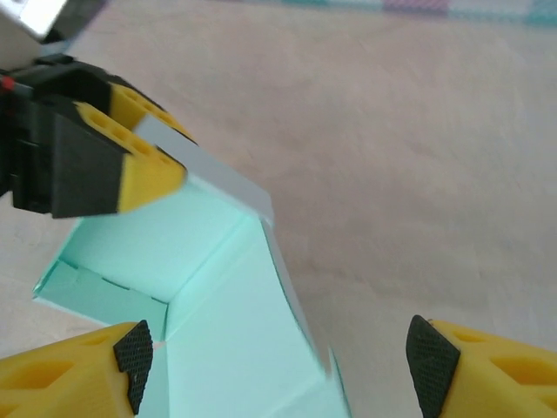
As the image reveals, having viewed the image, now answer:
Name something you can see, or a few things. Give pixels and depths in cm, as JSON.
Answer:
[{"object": "box", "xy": [226, 297], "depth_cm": 23.8}]

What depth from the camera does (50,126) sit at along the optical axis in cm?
16.0

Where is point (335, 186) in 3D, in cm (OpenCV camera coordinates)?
(6.6, -2.5, 36.8)

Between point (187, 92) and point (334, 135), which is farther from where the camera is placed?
point (187, 92)

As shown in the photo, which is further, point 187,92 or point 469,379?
point 187,92

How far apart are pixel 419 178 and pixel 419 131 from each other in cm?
5.8

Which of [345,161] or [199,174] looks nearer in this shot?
[199,174]

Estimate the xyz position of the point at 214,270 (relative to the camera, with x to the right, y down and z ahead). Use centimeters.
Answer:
(-4.6, 4.6, 26.0)

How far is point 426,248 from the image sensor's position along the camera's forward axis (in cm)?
31.3

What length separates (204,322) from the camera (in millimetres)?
249

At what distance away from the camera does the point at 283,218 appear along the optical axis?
371 millimetres

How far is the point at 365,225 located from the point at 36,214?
18.18 inches

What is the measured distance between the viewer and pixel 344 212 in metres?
0.352

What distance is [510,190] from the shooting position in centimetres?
31.2

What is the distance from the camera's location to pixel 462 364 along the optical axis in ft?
0.219

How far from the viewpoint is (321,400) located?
15.5 cm

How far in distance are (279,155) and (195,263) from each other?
186 millimetres

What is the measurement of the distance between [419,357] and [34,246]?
53.1 centimetres
